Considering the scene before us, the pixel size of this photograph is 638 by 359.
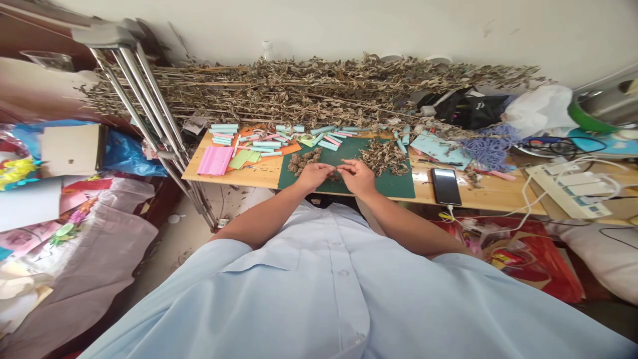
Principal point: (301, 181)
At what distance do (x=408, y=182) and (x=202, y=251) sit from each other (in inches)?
24.06

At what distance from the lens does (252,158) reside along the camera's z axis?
22.37 inches

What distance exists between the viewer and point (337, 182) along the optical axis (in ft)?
1.719

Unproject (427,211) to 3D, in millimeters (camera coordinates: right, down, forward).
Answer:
(1008, 314, 1264)

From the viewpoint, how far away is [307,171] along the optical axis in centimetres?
44.1

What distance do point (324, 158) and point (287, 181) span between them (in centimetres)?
17.1

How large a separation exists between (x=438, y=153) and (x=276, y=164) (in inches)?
22.71

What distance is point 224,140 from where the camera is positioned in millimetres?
592

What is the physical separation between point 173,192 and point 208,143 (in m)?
0.858

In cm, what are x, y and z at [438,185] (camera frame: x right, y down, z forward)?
(44.7, 1.7, 51.7)

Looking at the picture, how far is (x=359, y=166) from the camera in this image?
432 millimetres

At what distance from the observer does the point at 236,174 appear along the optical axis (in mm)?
548

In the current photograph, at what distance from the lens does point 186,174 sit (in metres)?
0.553

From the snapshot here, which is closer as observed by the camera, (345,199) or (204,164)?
(204,164)

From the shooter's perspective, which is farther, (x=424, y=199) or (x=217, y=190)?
(x=217, y=190)

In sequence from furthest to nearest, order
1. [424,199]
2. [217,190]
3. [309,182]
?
[217,190]
[424,199]
[309,182]

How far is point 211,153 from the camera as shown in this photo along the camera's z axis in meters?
0.563

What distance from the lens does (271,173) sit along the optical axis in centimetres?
54.4

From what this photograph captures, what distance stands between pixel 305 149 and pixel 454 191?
0.522 m

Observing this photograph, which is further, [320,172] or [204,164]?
[204,164]

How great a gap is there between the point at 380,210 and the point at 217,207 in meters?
1.181

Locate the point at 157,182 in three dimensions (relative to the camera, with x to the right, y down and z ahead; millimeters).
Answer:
(-915, 13, 1007)

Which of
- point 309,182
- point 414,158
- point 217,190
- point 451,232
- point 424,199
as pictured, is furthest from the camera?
point 217,190
